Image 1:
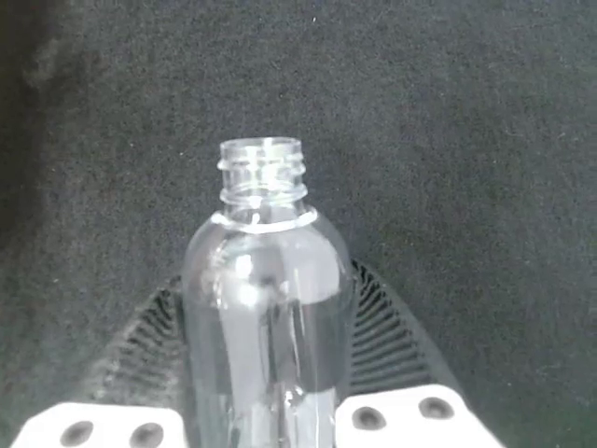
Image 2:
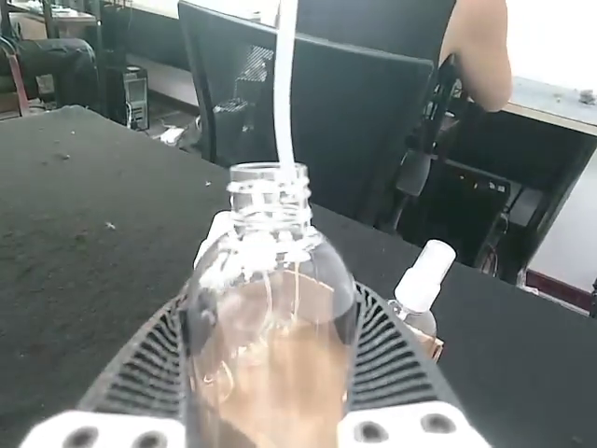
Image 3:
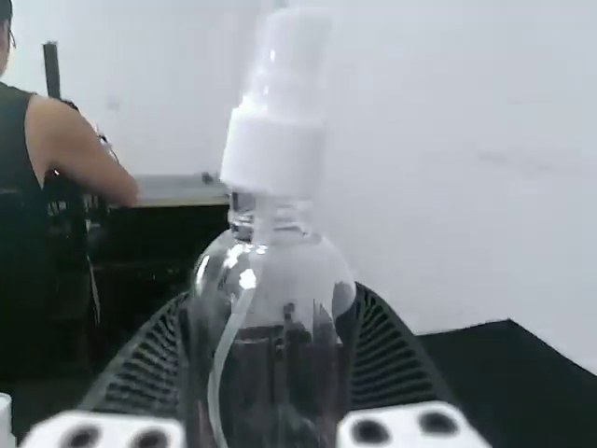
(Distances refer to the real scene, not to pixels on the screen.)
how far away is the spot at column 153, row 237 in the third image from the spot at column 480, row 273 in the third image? 94.3 cm
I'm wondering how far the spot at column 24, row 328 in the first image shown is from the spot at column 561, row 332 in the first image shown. 20.6 cm
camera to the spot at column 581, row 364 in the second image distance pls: 38.2 cm
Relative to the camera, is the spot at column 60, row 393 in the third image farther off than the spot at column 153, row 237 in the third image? no
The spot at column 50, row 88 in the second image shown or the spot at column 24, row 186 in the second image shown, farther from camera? the spot at column 50, row 88 in the second image shown
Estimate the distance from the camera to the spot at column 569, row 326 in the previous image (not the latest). 42.2 cm
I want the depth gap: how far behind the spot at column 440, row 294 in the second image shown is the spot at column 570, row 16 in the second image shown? 87.7 cm
